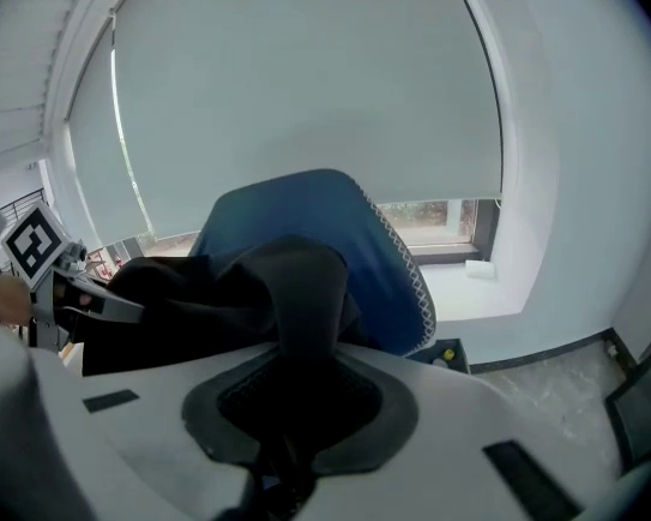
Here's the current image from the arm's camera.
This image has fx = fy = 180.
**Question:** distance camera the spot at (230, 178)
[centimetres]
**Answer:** 60.2

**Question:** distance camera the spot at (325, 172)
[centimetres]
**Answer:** 23.3

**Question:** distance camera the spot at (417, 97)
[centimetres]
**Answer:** 37.1

